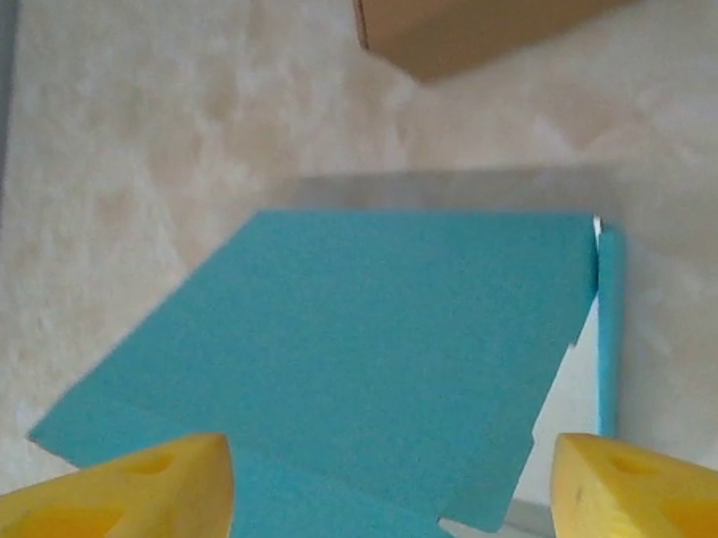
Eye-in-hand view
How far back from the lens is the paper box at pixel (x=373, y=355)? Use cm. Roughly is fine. 22
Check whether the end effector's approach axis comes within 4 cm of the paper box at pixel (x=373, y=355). no
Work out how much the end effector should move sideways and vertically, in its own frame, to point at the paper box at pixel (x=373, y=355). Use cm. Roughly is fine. 1 to the left, 6 down
